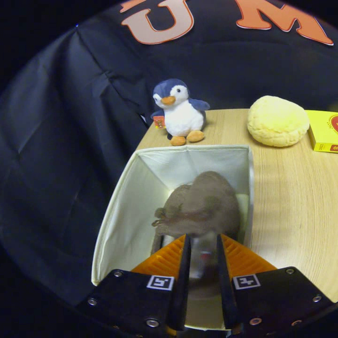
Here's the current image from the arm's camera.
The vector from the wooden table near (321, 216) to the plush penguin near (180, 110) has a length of 477 millimetres.
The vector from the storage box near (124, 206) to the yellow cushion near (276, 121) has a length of 370 millimetres.
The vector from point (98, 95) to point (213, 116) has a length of 628 millimetres.
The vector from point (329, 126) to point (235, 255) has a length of 477 millimetres.
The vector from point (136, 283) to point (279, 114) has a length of 404 millimetres.
